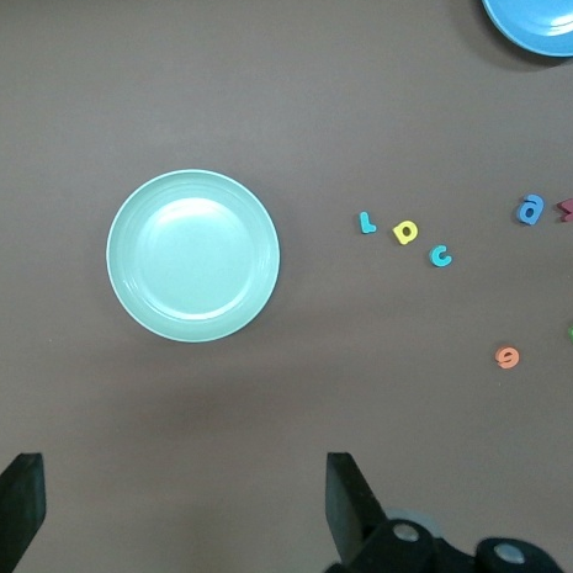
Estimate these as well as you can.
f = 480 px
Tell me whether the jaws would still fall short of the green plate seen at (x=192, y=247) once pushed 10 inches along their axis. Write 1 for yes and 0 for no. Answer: 1
